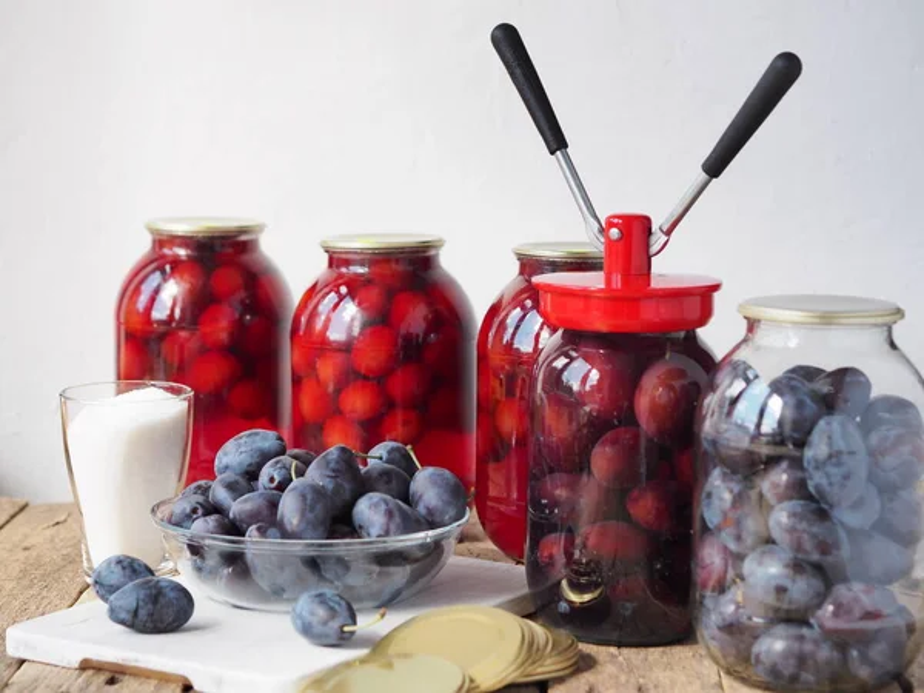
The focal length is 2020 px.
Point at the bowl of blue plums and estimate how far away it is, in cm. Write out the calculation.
Position in the image: (314, 522)
Endpoints: (160, 528), (465, 519)
Size in pixels = sqrt((465 - 160)^2 + (528 - 519)^2) = 305 px
Real size ≈ 20.1 cm
Depth = focal length * real size / size in pixels = 2020 * 20.1 / 305 = 133.1 cm
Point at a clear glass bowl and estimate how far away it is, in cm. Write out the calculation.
Position in the image: (305, 564)
Endpoints: (170, 555), (444, 564)
Size in pixels = sqrt((444 - 170)^2 + (564 - 555)^2) = 274 px
Real size ≈ 18.0 cm
Depth = focal length * real size / size in pixels = 2020 * 18.0 / 274 = 132.7 cm
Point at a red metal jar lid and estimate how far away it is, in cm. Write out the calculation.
Position in the image: (626, 288)
Endpoints: (533, 285), (716, 290)
Size in pixels = sqrt((716 - 533)^2 + (290 - 285)^2) = 183 px
Real size ≈ 11.7 cm
Depth = focal length * real size / size in pixels = 2020 * 11.7 / 183 = 129.1 cm
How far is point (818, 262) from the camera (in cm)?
179.8
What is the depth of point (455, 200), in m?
1.85
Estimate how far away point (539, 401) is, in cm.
133.3
